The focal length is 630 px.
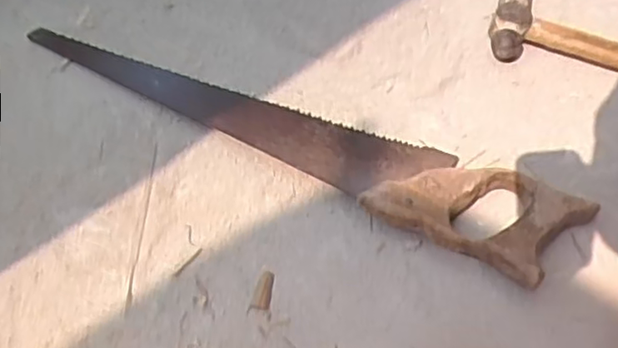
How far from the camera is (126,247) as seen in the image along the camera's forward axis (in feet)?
1.478

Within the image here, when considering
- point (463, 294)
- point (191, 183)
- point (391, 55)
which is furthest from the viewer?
point (391, 55)

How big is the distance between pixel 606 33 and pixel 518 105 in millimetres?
116

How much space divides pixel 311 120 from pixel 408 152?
0.265 feet

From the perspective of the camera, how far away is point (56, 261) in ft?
1.442

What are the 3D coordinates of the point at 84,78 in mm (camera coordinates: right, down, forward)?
(-189, -80, 526)

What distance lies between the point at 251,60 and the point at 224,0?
77mm

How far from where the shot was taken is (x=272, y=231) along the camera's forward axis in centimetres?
45.2

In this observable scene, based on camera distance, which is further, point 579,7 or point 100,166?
point 579,7

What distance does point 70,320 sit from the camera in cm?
42.3

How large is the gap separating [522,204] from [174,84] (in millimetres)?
290

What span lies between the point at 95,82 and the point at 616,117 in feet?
1.401

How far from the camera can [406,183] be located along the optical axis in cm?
44.5

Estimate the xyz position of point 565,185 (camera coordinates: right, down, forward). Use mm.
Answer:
(194, 9, 475)

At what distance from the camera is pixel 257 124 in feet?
1.585

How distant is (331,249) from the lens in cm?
44.5

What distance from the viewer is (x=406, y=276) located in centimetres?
43.5

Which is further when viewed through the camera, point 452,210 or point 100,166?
point 100,166

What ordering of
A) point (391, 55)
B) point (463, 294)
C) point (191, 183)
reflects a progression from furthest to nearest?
point (391, 55) → point (191, 183) → point (463, 294)

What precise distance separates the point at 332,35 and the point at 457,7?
0.116 m

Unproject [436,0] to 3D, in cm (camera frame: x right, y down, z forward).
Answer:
(11.6, -15.8, 57.1)

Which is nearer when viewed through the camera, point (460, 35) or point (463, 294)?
point (463, 294)

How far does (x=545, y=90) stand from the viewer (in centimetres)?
51.5
